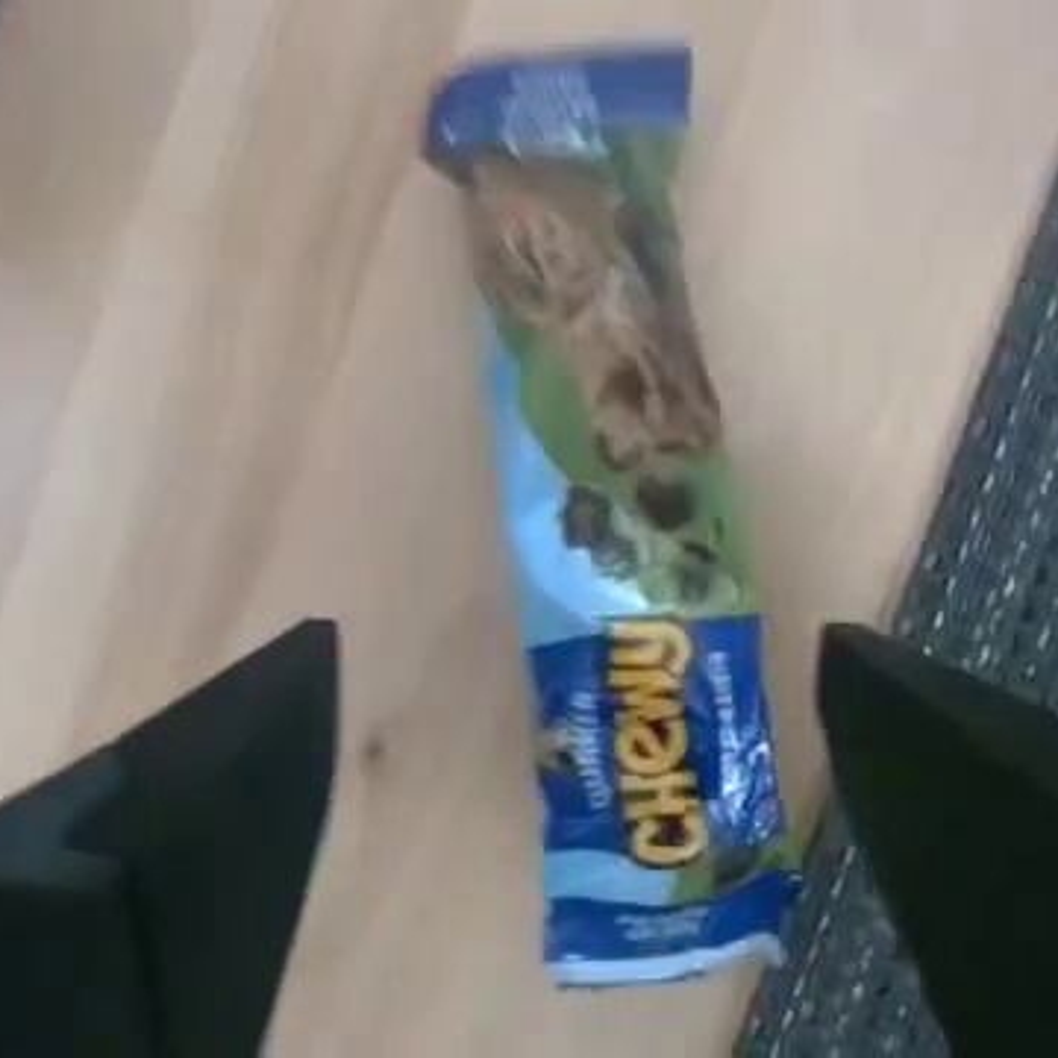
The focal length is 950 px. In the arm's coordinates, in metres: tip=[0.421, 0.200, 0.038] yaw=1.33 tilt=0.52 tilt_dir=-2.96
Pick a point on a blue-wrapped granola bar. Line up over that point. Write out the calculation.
Blue-wrapped granola bar: at (630, 559)
Going straight down, the gripper lands at: (603, 681)
Gap right in the image ~ 0.004 m
Gap up in the image ~ 0.016 m
Image right, in the arm's axes = (cos(yaw), sin(yaw)) = (cos(1.33), sin(1.33)) = (0.238, 0.971)
Image up, in the arm's axes = (-sin(yaw), cos(yaw)) = (-0.971, 0.238)
Move = gap right * image right + gap up * image up = 0.004 * (0.238, 0.971) + 0.016 * (-0.971, 0.238) = (-0.015, 0.008) m
New position = tip + move = (0.421, 0.200) + (-0.015, 0.008) = (0.406, 0.208) m
Length of the move = sqrt((-0.015)**2 + 0.008**2) = 0.017 m
Already lined up (within 0.02 m)? 0.017 < 0.02, so yes
